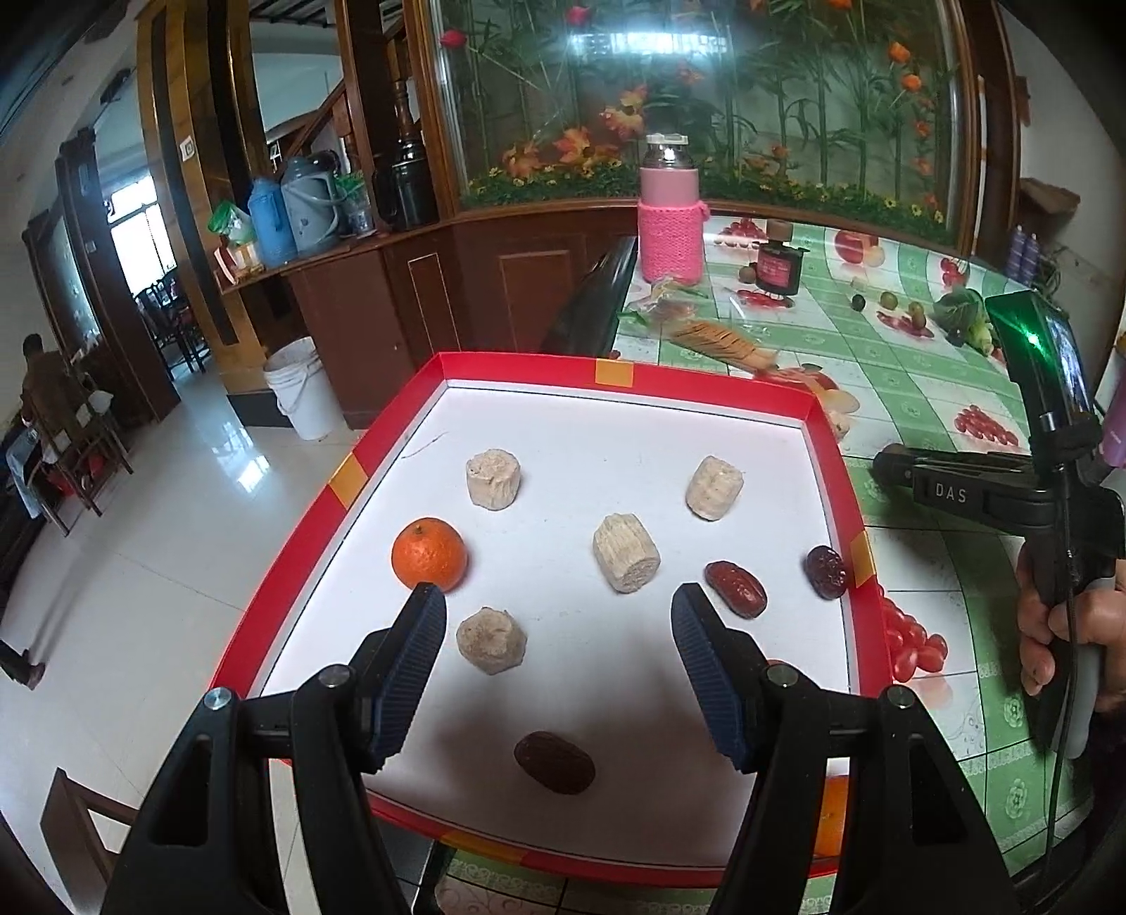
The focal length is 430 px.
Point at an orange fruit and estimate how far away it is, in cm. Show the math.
Pixel: (428, 551)
Edges: (391, 549), (467, 557)
Size in the image = sqrt((467 - 391)^2 + (557 - 549)^2) = 76 px
Actual size ≈ 3.2 cm
Distance = focal length * actual size / size in the image = 430 * 3.2 / 76 = 18.1 cm
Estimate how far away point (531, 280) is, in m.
1.301
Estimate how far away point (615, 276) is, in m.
0.501
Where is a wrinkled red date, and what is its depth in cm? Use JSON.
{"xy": [732, 583], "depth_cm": 16.8}
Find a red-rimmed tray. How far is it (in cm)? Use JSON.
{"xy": [604, 436], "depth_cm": 25.8}
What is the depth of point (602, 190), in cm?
110.5
